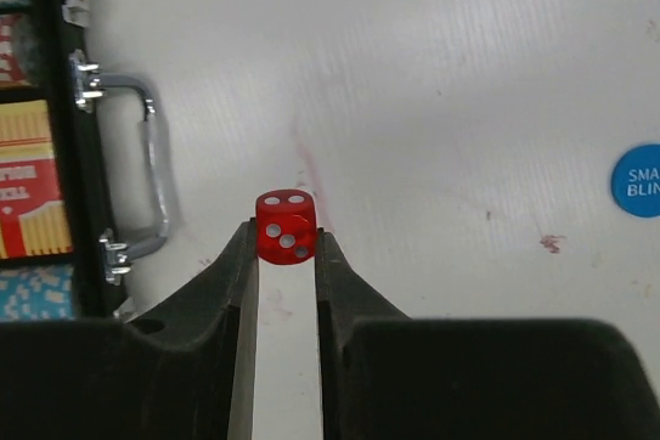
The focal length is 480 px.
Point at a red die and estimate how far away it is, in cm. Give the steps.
Position in the image: (283, 212)
Edges: (258, 228), (317, 226)
Span in the image = √((317 − 258)² + (228 − 226)²) = 59 px
Actual span ≈ 1.8 cm
Depth = focal length × actual span / span in the image = 480 × 1.8 / 59 = 14.6 cm
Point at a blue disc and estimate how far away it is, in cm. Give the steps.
Position in the image: (650, 175)
Edges: (649, 145), (649, 216)
Span in the image = 216 − 145 = 71 px
Actual span ≈ 4.9 cm
Depth = focal length × actual span / span in the image = 480 × 4.9 / 71 = 33.1 cm
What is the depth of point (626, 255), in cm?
32.8
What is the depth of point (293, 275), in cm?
32.2
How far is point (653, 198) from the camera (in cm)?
31.7
